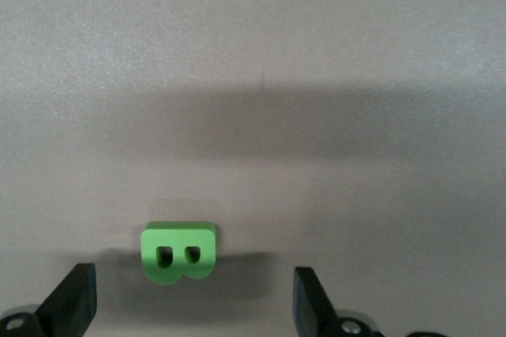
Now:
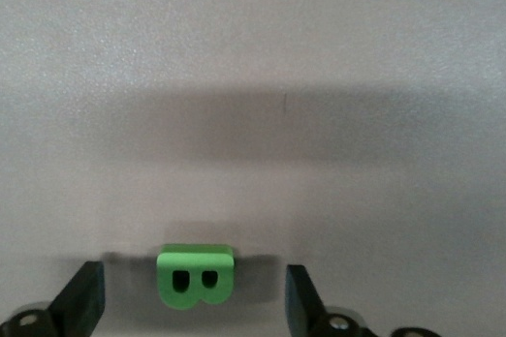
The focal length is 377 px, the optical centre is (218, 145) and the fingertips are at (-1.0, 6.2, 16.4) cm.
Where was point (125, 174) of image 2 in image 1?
[119, 172]
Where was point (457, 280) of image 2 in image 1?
[457, 272]
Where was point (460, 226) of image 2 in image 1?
[460, 218]
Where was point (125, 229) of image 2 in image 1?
[119, 225]
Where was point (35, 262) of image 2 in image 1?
[28, 259]
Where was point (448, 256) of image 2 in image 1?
[448, 248]
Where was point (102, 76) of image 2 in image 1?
[96, 76]
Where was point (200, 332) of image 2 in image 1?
[196, 325]
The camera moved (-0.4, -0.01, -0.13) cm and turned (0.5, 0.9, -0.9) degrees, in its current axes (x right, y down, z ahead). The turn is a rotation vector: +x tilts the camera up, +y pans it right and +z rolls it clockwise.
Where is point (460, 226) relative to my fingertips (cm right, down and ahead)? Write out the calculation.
Match in image 1: (460, 218)
Lens distortion: small
Corrected for the turn = (460, 218) rotated by (-0.5, -0.9, 0.9) degrees = (451, 224)
Disparity in x = 451 - 460 = -9 px, too small to triangulate
Estimated depth ≈ 15.6 cm
Right of the camera ≈ 10.2 cm
Down from the camera ≈ 3.4 cm
From the fingertips = (right, down, depth) - fingertips = (10.2, 3.4, 15.6) - (-1.0, 6.2, 16.4) = (11.2, -2.8, -0.8) cm
Between the fingers? no
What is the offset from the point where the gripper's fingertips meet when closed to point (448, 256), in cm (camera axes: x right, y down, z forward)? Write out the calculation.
Match in image 1: (448, 248)
Lens distortion: small
Corrected for the turn = (448, 248) rotated by (-0.5, -0.9, 0.9) degrees = (439, 254)
Disparity in x = 439 - 448 = -9 px, too small to triangulate
Estimated depth ≈ 15.8 cm
Right of the camera ≈ 9.8 cm
Down from the camera ≈ 4.7 cm
From the fingertips = (right, down, depth) - fingertips = (9.8, 4.7, 15.8) - (-1.0, 6.2, 16.4) = (10.8, -1.5, -0.6) cm
Between the fingers? no
